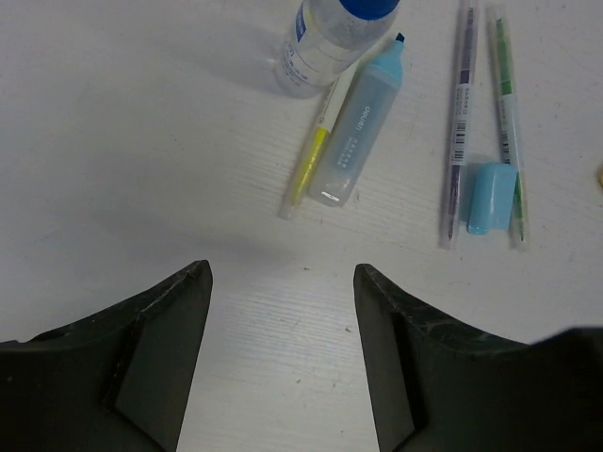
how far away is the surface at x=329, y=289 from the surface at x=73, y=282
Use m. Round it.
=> 0.14
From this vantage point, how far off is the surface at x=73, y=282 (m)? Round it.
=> 0.19
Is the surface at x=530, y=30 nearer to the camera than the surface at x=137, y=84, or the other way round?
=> surface at x=137, y=84
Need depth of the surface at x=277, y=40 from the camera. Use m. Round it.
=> 0.20
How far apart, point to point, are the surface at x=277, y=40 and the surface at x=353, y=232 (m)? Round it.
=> 0.12
